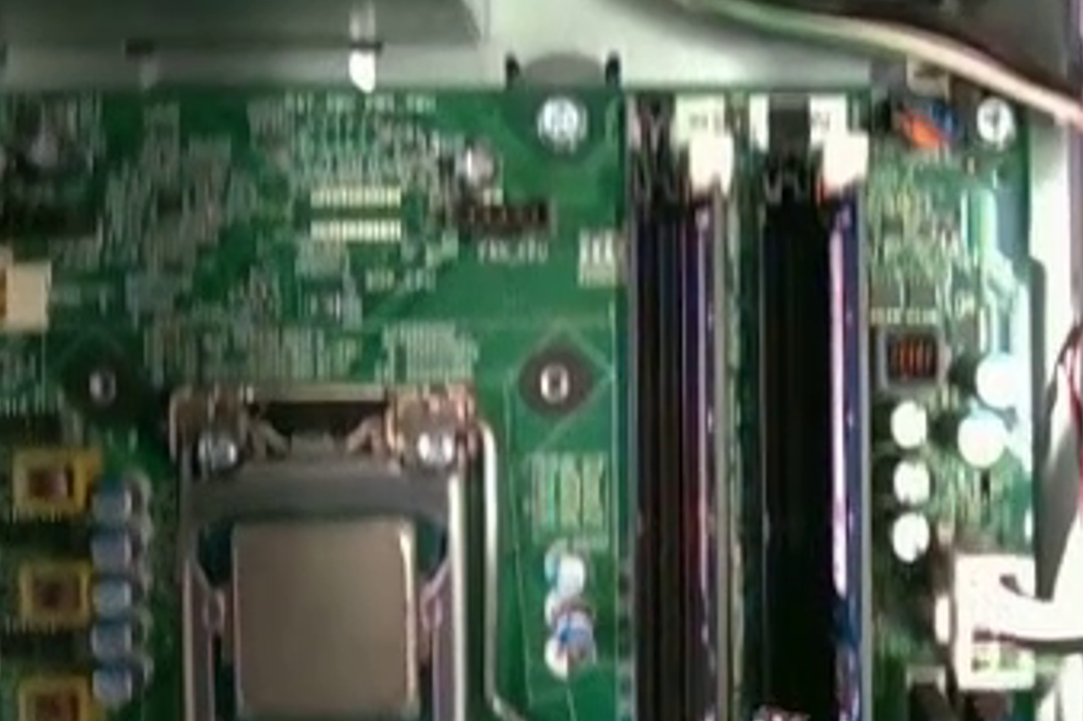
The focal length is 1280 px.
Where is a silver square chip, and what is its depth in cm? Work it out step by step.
Location: (318, 584)
Edge pixels: (232, 623), (414, 623)
Size in the image = 414 - 232 = 182 px
Physical size ≈ 2.9 cm
Depth = focal length · physical size / size in the image = 1280 · 2.9 / 182 = 20.4 cm
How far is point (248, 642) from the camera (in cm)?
20.4
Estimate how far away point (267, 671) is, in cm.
20.5
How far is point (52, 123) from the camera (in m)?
0.21
